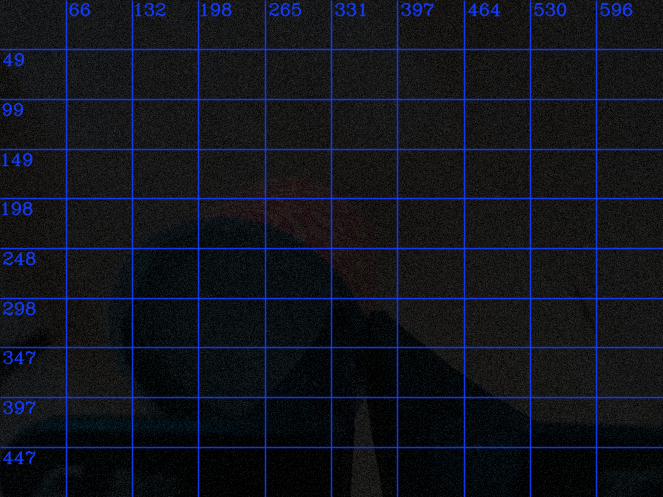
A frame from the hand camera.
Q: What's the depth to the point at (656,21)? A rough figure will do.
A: Approximately 19 cm.
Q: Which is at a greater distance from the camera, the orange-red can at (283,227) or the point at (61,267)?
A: the point at (61,267)
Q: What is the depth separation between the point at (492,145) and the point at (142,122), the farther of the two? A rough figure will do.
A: Close to 4 cm.
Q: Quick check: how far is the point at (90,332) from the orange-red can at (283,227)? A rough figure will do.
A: Around 23 cm, point to point.
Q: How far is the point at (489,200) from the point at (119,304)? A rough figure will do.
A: The distance is about 17 cm.
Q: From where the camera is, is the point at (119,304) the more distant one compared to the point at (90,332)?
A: No
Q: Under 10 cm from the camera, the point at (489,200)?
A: No
